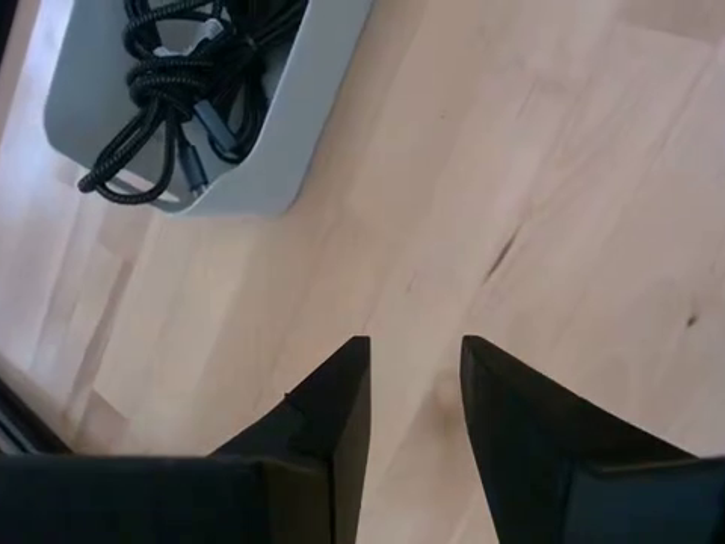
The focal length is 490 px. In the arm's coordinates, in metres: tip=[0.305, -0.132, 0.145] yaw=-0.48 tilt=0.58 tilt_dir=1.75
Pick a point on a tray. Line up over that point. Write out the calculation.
Tray: at (287, 168)
Going straight down, the gripper lands at: (499, 341)
Offset right in the picture ~ -0.108 m
Offset up in the picture ~ 0.096 m
Picture right, in the arm's axes = (cos(yaw), sin(yaw)) = (cos(-0.48), sin(-0.48)) = (0.887, -0.462)
Picture up, in the arm's axes = (-sin(yaw), cos(yaw)) = (0.462, 0.887)
Move = offset right * picture right + offset up * picture up = -0.108 * (0.887, -0.462) + 0.096 * (0.462, 0.887) = (-0.051, 0.135) m
Target = tip + move = (0.305, -0.132) + (-0.051, 0.135) = (0.254, 0.003) m
Length of the move = sqrt((-0.051)**2 + 0.135**2) = 0.144 m
Lined up before moving (within 0.02 m)? 0.144 >= 0.02, so no
